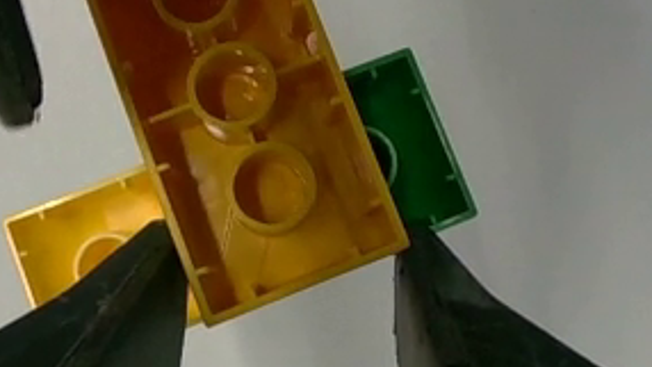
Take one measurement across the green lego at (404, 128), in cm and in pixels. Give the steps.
Real size ≈ 3.3 cm
Endpoints: (377, 60), (444, 227)
Apparent size = sqrt((444 - 377)^2 + (227 - 60)^2) = 180 px
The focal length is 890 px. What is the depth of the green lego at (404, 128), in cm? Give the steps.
Depth = focal length * real size / apparent size = 890 * 3.3 / 180 = 16.3 cm
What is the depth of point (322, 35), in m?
0.140
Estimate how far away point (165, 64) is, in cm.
14.3
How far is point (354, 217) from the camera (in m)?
0.140
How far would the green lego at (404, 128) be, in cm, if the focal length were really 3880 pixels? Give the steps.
Depth = focal length * real size / apparent size = 3880 * 3.3 / 180 = 71.1 cm
